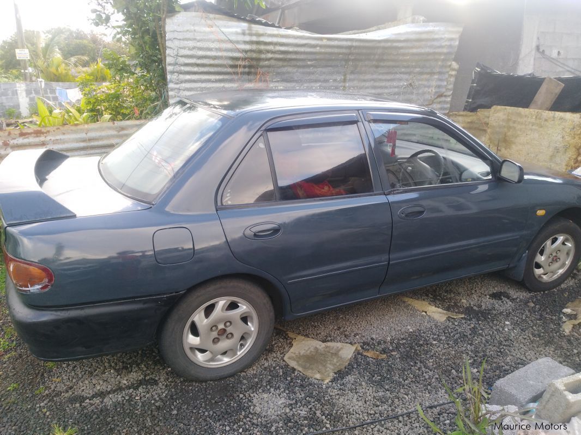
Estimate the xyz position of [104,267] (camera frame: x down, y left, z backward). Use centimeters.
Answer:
(25, 92, -218)

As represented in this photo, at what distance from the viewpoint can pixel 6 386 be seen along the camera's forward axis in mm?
2604

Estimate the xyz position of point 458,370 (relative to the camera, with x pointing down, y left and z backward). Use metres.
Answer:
(0.98, -1.08, -2.85)

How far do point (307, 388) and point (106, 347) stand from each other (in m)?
1.18

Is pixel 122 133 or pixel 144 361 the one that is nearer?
pixel 144 361

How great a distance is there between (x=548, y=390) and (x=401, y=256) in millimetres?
1140

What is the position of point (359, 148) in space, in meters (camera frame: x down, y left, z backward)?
(-0.45, -0.45, -2.87)

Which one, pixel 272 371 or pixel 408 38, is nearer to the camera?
pixel 272 371

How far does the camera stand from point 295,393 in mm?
2623

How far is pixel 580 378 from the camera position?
2.19 meters

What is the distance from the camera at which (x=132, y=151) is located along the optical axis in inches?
117

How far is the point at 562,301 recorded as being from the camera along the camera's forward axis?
3.76 m

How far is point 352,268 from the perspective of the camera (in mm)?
2861

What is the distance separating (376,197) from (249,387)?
142 centimetres

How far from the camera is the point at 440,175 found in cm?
318

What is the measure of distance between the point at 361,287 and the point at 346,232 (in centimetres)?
47

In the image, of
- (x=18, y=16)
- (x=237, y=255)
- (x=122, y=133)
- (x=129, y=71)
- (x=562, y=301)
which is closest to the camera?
(x=237, y=255)

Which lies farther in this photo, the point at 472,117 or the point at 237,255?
the point at 472,117

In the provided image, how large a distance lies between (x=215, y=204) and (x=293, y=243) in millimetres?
511

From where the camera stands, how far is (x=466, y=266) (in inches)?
134

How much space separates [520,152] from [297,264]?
463 centimetres

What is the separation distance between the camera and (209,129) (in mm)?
2617

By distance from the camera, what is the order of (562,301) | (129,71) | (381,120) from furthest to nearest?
(129,71) > (562,301) > (381,120)
